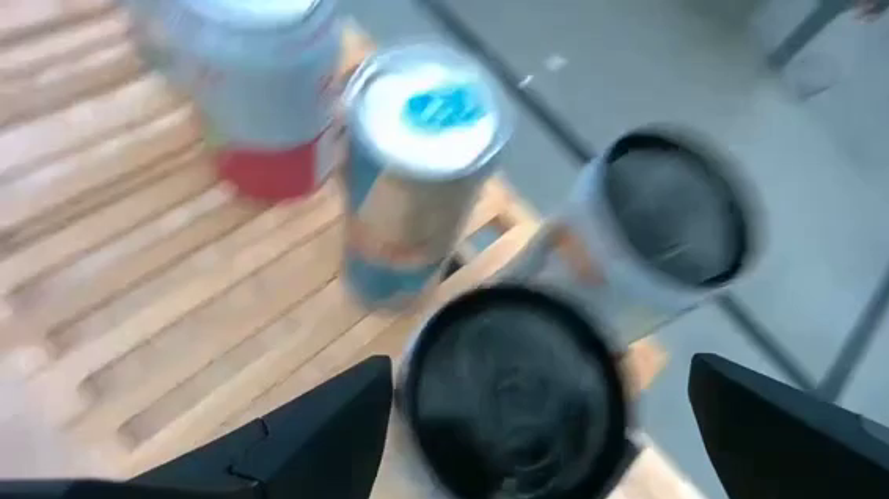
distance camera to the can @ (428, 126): 6.3 in
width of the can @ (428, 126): 1.9 in
